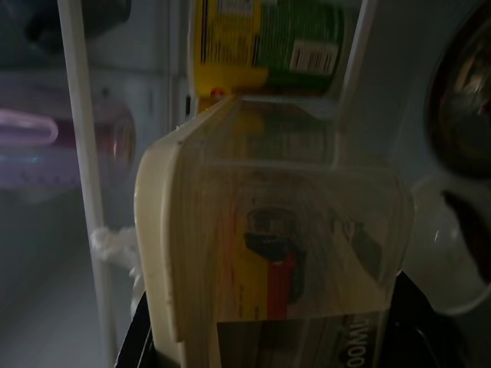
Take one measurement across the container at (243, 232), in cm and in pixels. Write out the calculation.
Actual size ~ 5.4 cm
Edge pixels: (137, 233), (408, 231)
Apparent size = sqrt((408 - 137)**2 + (233 - 231)**2) = 271 px
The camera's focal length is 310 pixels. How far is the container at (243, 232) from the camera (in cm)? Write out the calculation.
Distance = focal length * actual size / apparent size = 310 * 5.4 / 271 = 6.2 cm
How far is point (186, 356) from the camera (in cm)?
6.1
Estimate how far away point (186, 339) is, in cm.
6.0
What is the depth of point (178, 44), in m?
0.46
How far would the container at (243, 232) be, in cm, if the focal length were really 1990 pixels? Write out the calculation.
Distance = focal length * actual size / apparent size = 1990 * 5.4 / 271 = 39.7 cm
